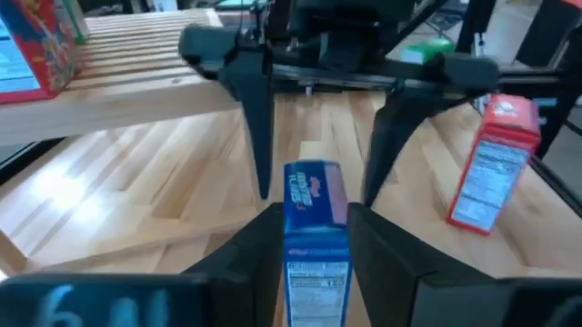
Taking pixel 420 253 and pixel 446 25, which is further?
pixel 446 25

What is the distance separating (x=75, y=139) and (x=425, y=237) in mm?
554

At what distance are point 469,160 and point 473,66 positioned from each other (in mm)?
140

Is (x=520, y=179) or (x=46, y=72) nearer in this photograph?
(x=46, y=72)

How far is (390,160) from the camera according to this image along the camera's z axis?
0.173 metres

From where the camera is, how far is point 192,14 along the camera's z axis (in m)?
0.478

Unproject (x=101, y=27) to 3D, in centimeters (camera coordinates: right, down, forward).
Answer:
(-26.9, -19.4, 40.8)

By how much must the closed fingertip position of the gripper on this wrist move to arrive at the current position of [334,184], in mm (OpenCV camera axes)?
(7, -11, 16)

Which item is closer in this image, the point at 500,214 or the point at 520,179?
the point at 500,214

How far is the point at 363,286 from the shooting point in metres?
0.089

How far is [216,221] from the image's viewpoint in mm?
329

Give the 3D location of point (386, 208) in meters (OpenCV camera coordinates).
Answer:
(0.108, 0.049, 0.340)

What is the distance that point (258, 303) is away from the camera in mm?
61

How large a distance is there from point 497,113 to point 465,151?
0.184 metres

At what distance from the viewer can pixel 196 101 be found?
234 mm

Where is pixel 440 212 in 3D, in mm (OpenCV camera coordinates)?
(167, 52, 332)

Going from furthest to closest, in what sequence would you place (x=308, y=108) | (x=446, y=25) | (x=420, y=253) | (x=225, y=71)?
(x=446, y=25)
(x=308, y=108)
(x=225, y=71)
(x=420, y=253)

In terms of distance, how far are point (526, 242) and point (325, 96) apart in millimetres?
410

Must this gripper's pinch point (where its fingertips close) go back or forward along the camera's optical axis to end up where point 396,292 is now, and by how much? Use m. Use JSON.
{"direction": "back", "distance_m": 0.041}

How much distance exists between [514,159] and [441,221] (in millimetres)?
102

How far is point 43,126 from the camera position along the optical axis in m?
0.211

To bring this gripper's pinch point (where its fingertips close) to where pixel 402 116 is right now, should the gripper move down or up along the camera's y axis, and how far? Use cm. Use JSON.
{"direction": "up", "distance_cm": 4.7}

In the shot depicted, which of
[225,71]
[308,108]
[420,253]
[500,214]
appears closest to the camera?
[420,253]

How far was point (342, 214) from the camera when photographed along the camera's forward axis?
0.113 meters

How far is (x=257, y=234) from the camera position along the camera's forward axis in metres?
0.076

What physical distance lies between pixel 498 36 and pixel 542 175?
13.010 feet

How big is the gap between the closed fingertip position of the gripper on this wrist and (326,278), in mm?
29
